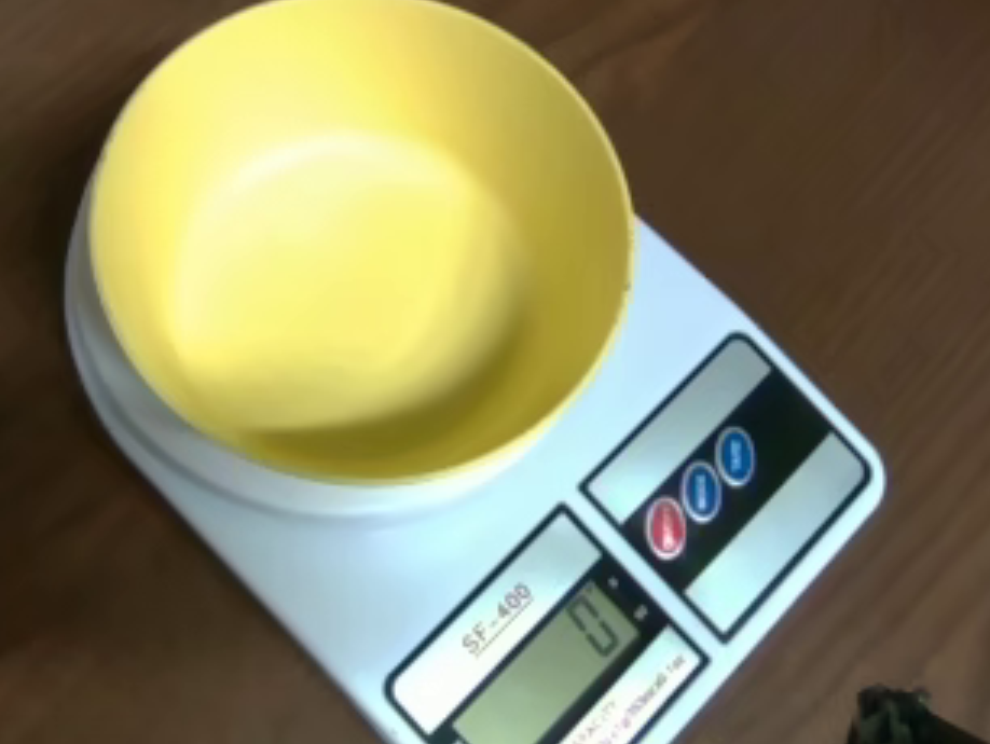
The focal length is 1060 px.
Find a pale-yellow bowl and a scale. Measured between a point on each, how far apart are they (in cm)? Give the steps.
Pale-yellow bowl: pixel (367, 231), depth ≈ 28.2 cm
Scale: pixel (532, 600), depth ≈ 26.9 cm
Offset across the image ≈ 10.5 cm
Depth offset = 28.2 - 26.9 = 1.3 cm
Straight-line distance = √(offset across the image² + depth offset²) = √(10.5² + 1.3²) = 10.6 cm
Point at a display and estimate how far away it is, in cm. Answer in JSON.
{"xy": [583, 638], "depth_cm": 26.8}
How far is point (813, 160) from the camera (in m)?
0.340
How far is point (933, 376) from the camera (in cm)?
31.7
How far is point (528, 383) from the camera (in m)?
0.257
